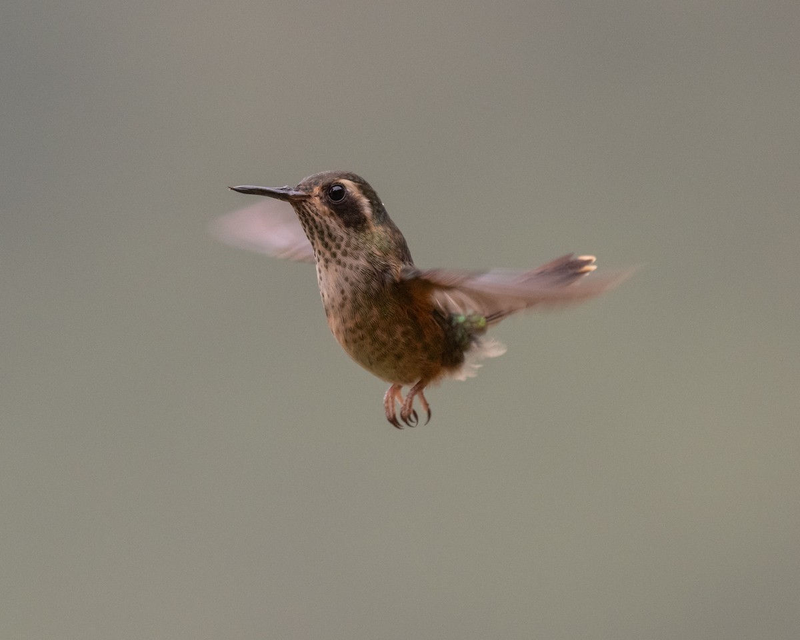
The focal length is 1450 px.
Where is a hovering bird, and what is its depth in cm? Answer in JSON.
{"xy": [391, 283], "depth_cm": 24.6}
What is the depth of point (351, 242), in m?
0.243
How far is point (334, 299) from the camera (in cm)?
24.7
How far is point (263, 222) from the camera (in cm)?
26.8
